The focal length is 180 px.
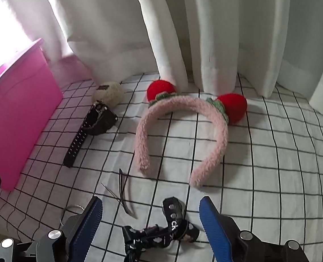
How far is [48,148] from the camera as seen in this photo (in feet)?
1.068

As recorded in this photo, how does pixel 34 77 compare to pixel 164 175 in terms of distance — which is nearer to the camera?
pixel 164 175

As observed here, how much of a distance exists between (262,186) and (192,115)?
174mm

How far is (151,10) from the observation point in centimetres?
23.0

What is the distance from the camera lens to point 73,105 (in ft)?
1.331

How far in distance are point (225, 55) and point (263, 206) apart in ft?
0.813

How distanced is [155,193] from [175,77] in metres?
0.220

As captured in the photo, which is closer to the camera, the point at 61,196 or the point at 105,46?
the point at 61,196

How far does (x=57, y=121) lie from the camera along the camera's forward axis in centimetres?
37.7

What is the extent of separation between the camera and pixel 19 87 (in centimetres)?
27.2

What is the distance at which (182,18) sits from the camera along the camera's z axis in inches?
11.49

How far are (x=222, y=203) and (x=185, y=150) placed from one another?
0.101m

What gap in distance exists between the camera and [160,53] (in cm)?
29.9

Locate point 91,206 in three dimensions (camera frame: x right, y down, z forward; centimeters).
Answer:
(-4.2, 4.4, 9.1)

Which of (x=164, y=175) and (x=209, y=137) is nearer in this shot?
(x=164, y=175)

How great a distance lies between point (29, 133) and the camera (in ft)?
1.050

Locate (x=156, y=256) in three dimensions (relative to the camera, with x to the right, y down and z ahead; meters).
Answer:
(-0.004, 0.157, 0.177)

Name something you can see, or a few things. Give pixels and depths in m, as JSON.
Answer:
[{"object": "curtain", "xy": [207, 23], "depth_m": 0.229}]
